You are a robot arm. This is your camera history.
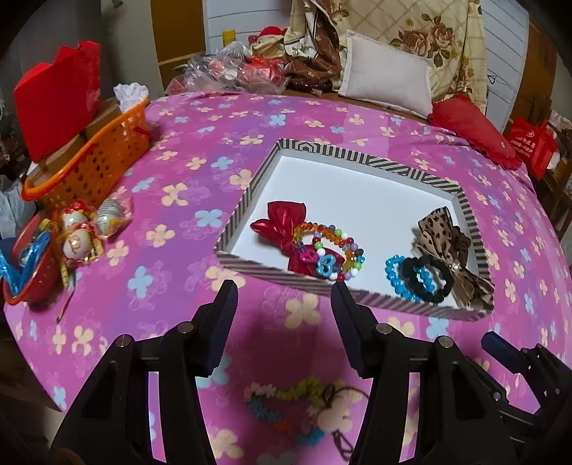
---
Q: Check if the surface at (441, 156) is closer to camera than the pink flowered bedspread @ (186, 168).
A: no
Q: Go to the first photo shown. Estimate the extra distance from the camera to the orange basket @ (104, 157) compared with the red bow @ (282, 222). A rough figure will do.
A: 43 mm
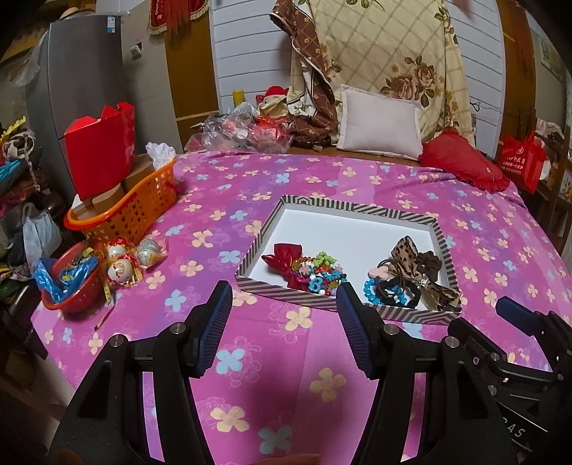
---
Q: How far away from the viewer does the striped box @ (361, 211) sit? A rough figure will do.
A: 425 mm
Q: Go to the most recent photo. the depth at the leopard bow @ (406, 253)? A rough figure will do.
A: 301 mm
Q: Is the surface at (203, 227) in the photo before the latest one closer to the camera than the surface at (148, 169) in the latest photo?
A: yes
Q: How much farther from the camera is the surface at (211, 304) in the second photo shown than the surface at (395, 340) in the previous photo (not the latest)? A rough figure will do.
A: 25 mm
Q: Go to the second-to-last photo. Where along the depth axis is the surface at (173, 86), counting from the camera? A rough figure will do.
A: 688 mm
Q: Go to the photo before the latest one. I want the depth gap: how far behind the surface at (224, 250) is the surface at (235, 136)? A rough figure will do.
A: 193 mm
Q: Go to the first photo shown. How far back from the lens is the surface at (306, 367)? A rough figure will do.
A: 176 mm
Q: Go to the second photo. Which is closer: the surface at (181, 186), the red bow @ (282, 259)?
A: the red bow @ (282, 259)
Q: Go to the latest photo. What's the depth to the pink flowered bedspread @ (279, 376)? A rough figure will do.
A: 221 mm
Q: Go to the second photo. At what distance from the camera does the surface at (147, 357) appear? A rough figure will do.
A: 62 mm
